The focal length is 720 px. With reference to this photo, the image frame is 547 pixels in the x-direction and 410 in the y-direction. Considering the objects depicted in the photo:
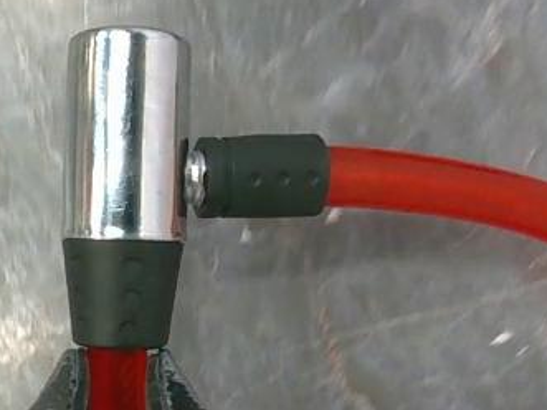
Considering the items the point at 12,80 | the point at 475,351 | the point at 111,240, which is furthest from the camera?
the point at 475,351

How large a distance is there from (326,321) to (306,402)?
2.3cm

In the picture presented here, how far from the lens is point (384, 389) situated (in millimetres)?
202

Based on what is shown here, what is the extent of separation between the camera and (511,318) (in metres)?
0.209

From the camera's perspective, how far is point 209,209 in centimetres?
14.4

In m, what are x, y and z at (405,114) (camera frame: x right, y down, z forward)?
(0.034, -0.023, 0.205)

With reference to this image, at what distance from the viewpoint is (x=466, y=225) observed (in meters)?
0.207

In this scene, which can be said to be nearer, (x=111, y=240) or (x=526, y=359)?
(x=111, y=240)

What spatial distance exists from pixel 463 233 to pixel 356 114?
0.044 m

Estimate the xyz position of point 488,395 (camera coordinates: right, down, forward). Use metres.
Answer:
(0.058, 0.053, 0.207)

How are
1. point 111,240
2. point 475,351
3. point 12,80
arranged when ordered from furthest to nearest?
point 475,351, point 12,80, point 111,240

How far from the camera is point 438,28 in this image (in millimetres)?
207

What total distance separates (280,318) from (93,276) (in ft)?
0.255

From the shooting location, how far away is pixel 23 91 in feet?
0.609

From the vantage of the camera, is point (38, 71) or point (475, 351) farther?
point (475, 351)

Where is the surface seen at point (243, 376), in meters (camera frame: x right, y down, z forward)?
(-0.008, 0.047, 0.195)

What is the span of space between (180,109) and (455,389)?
118 millimetres

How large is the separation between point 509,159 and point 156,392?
0.133 metres

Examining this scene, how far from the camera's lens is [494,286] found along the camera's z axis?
20.8cm

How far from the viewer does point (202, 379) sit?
19.3cm

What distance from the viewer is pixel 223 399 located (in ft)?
0.636

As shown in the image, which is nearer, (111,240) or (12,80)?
(111,240)

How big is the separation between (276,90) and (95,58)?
76 mm
